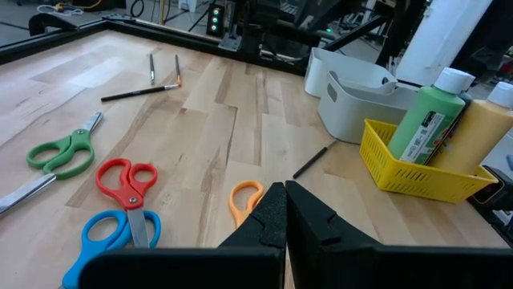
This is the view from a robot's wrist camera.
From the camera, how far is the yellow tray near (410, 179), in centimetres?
From the lens, the yellow tray near (410, 179) is about 33.1 cm away.
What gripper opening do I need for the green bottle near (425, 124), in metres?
Width-wise, the green bottle near (425, 124) comes in at 0.047 m.
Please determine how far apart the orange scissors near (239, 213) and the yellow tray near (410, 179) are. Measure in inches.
The yellow tray near (410, 179) lies at a distance from the orange scissors near (239, 213) of about 9.0 in.
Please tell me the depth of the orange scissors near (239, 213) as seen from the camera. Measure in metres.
The orange scissors near (239, 213) sits 0.253 m from the camera.
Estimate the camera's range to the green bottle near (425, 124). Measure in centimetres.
The green bottle near (425, 124) lies at roughly 30.0 cm from the camera.
